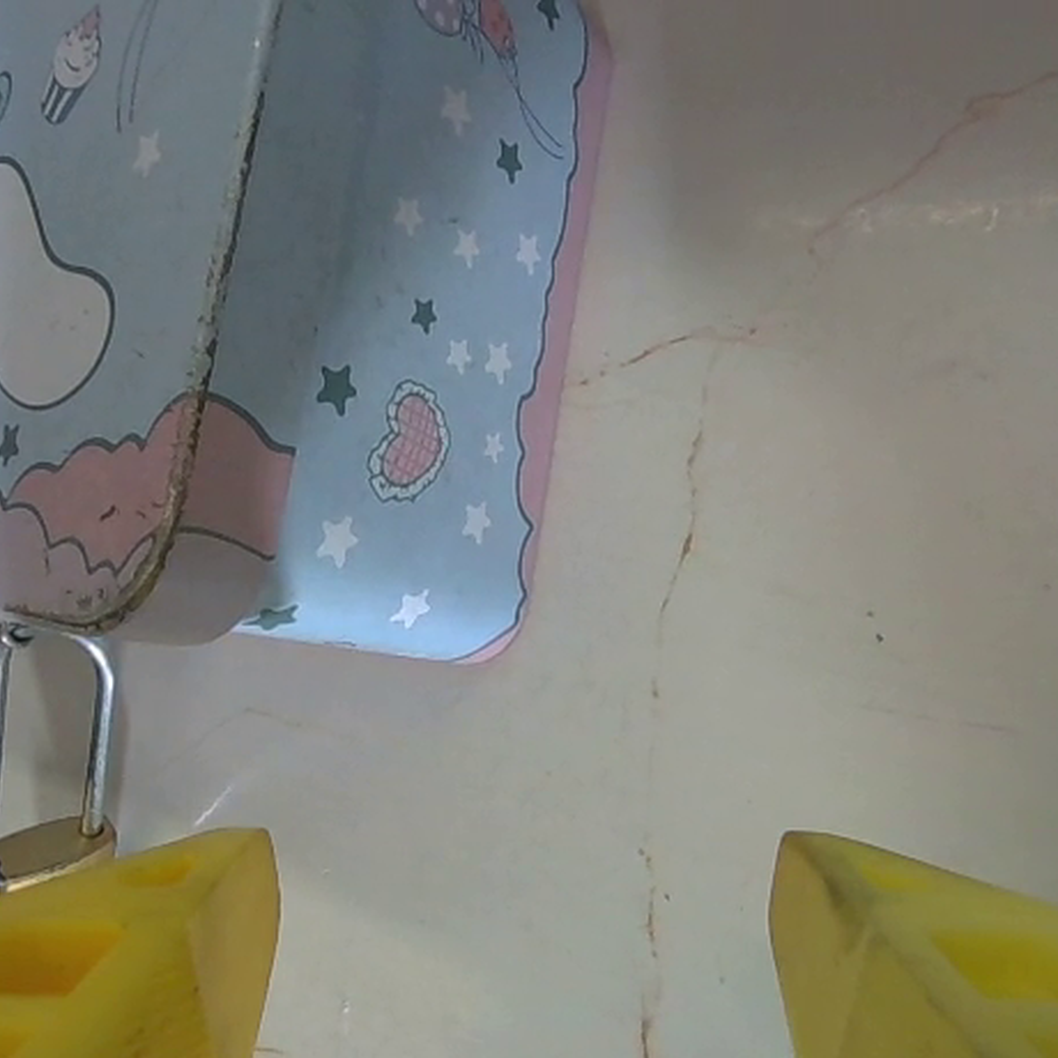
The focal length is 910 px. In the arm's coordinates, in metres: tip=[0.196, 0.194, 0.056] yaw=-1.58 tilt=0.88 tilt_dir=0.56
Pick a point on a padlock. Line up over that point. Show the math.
Padlock: at (24, 859)
Going straight down, the gripper lands at: (699, 845)
Offset right in the image ≈ -0.135 m
Offset up in the image ≈ -0.007 m
Image right, in the arm's axes = (cos(yaw), sin(yaw)) = (cos(-1.58), sin(-1.58)) = (-0.009, -1.000)
Image up, in the arm's axes = (-sin(yaw), cos(yaw)) = (1.000, -0.009)
Move = offset right × image right + offset up × image up = -0.135 × (-0.009, -1.000) + (-0.007) × (1.000, -0.009) = (-0.006, 0.135) m
Goal = tip + move = (0.196, 0.194) + (-0.006, 0.135) = (0.190, 0.329) m
Length of the move = √((-0.006)² + 0.135²) = 0.135 m
Lined up before the move (within 0.02 m)? 0.135 ≥ 0.02, so no
